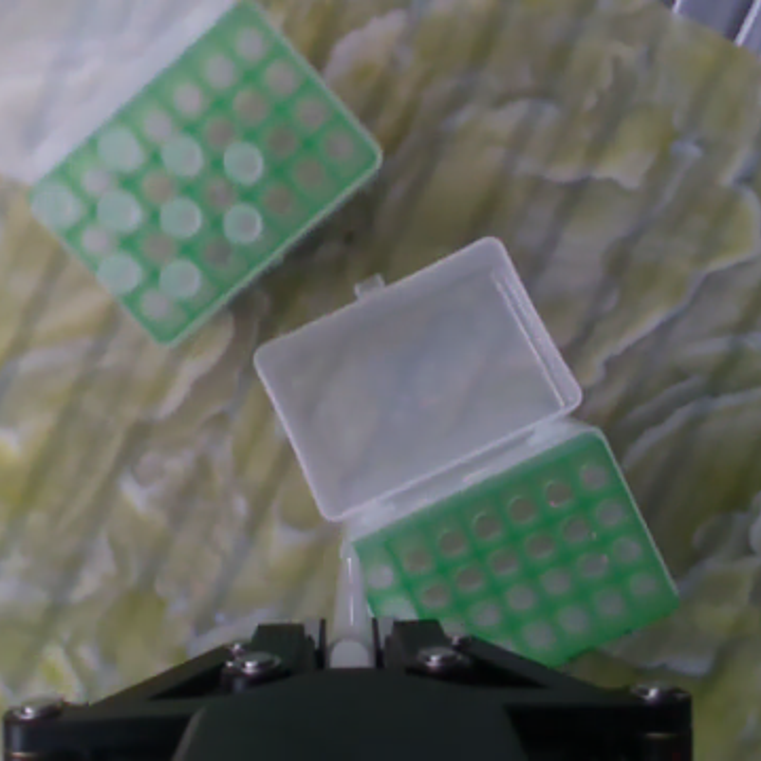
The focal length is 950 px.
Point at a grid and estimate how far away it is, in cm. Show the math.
Pixel: (235, 151)
Edges: (96, 276), (318, 77)
Apparent size = √((318 - 96)² + (276 - 77)²) = 298 px
Actual size ≈ 11.9 cm
Depth = focal length · actual size / apparent size = 950 · 11.9 / 298 = 37.9 cm
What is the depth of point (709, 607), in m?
0.551
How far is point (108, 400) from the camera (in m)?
0.529
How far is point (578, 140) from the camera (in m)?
0.518
